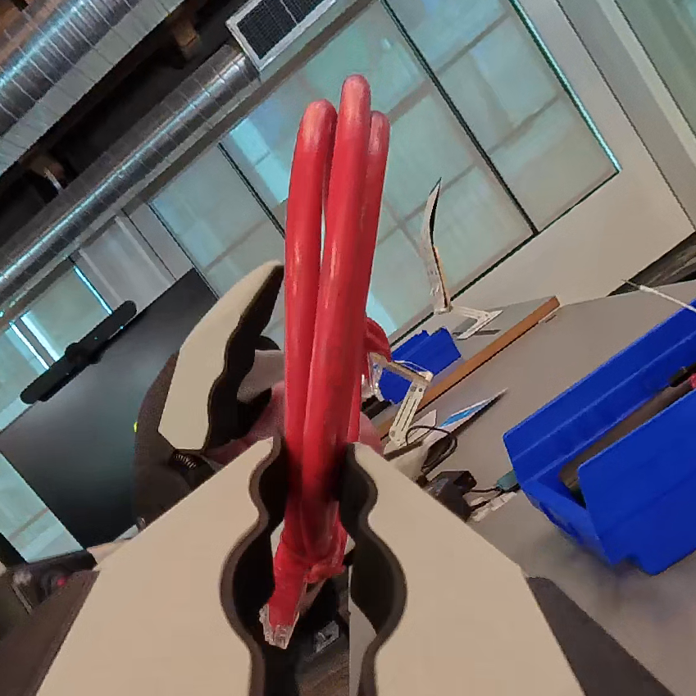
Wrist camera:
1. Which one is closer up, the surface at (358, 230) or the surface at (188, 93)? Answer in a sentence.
The surface at (358, 230) is nearer.
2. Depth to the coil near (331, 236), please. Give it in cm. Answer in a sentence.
I'd say 11.9 cm.
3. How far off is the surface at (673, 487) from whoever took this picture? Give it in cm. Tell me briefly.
44.9 cm.
